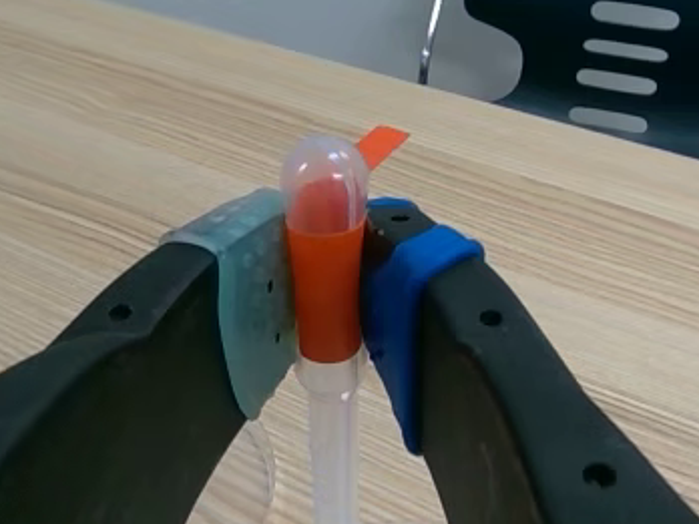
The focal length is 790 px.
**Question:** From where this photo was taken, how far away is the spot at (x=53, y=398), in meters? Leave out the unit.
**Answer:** 0.073

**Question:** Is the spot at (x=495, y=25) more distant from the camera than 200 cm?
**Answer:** No

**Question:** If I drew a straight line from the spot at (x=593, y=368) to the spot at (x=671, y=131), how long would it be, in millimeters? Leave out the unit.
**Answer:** 818

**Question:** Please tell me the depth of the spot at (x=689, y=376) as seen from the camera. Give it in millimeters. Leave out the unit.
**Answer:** 284

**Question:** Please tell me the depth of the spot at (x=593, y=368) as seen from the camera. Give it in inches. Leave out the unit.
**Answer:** 11.2

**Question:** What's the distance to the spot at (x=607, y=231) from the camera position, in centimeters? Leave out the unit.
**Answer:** 35.7

